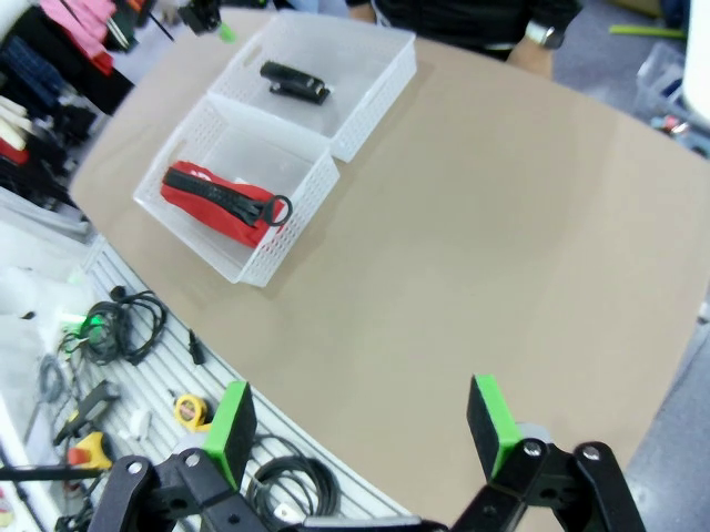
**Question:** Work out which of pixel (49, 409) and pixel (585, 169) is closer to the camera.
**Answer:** Pixel (585, 169)

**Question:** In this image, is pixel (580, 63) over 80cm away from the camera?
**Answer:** Yes

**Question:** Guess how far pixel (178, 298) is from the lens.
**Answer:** 59.7cm

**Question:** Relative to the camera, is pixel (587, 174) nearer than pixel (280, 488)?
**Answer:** Yes

